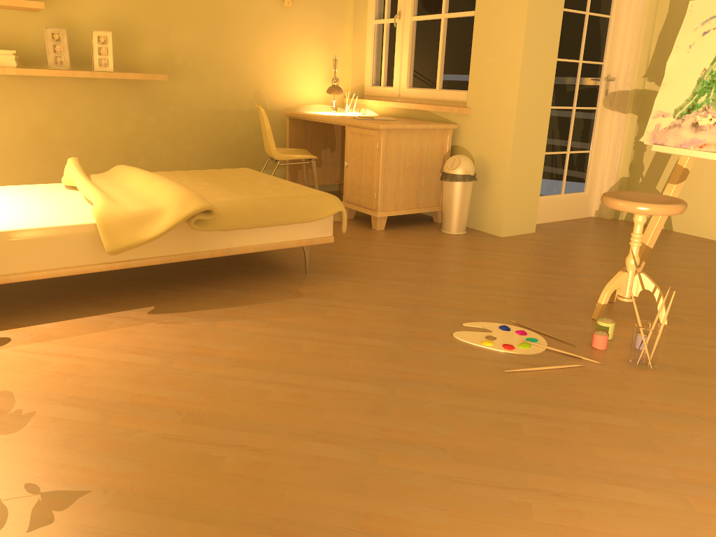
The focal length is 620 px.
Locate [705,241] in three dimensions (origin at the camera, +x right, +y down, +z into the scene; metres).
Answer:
(2.46, -0.19, 4.40)

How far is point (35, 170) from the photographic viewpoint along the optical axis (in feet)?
14.2

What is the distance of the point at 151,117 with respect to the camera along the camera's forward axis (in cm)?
468

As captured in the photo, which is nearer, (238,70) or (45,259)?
(45,259)

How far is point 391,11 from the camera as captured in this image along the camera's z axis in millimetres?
5161

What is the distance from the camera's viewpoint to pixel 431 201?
4541 mm

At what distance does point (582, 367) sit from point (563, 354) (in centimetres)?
12

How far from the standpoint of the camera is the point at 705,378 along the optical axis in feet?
7.42

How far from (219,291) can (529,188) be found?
2384 mm

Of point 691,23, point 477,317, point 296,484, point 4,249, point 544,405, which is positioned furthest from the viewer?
point 691,23

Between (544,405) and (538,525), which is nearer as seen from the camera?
(538,525)

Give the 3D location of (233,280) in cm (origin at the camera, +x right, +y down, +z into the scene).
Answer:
(-62, 6, 312)

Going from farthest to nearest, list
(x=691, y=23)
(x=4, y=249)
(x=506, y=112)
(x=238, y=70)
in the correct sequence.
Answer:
(x=238, y=70) > (x=506, y=112) > (x=691, y=23) > (x=4, y=249)

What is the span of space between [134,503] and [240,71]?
4.12 metres

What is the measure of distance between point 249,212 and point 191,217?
0.31 m

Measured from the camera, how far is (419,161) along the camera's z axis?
14.4 feet

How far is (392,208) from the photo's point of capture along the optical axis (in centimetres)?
436

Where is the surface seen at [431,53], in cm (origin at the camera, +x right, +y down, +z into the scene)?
(57, -168, 484)

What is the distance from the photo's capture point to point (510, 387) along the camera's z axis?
213 cm

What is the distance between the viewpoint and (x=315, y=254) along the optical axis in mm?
3641

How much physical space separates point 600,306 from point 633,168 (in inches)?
101

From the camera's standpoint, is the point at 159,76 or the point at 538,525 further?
the point at 159,76

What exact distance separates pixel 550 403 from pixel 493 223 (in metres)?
2.42
